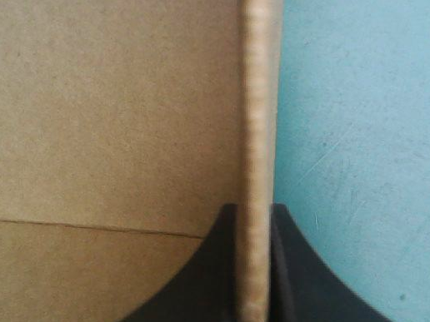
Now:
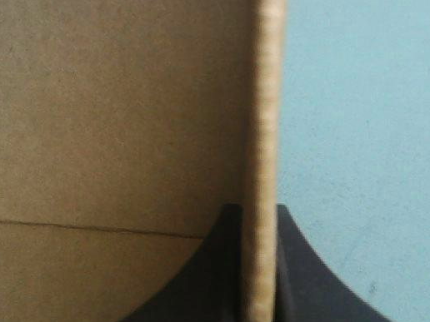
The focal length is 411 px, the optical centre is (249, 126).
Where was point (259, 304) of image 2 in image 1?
moved
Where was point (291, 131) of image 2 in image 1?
[362, 74]
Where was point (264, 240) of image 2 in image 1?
moved
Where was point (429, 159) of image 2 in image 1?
out of view
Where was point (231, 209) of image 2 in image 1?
on the gripper
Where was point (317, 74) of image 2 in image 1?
[403, 2]
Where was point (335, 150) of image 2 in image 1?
[417, 99]
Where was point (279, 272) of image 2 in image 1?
on the gripper
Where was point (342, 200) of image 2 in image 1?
[421, 161]
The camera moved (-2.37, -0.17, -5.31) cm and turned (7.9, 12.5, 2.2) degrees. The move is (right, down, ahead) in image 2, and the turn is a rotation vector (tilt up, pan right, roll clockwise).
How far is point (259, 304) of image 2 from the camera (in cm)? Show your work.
Same point in image 1: it moved, so can't triangulate
Depth ≈ 7.9 cm
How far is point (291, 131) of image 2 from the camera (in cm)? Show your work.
Same point in image 1: (362, 74)
Lens distortion: small
With the camera's turn undone = (362, 74) rotated by (-7.9, -12.5, -2.2) degrees = (268, 130)
Shift in x = 268 − 291 = -23 px
Pixels from centre = 268 − 249 = 19 px
Depth = (focal length × move right − pixels from centre × move ahead) / shift = (411 × (-2.37) − 19 × (-5.31)) / (-23) = (-974.07 − (-100.89)) / (-23) = -873.18 / (-23) = 38.0 cm
